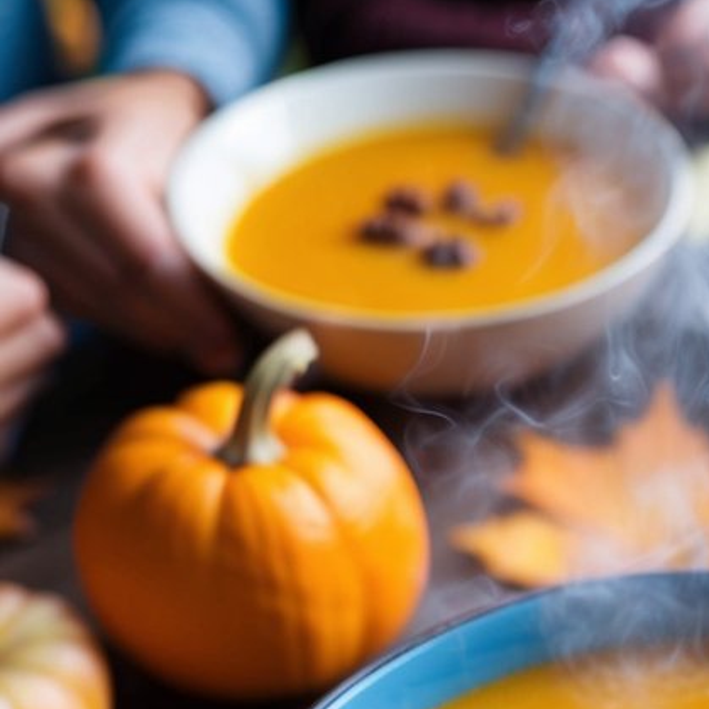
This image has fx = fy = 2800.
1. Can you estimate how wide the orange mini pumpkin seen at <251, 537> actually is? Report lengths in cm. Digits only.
10.8
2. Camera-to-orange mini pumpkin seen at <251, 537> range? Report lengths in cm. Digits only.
86.5
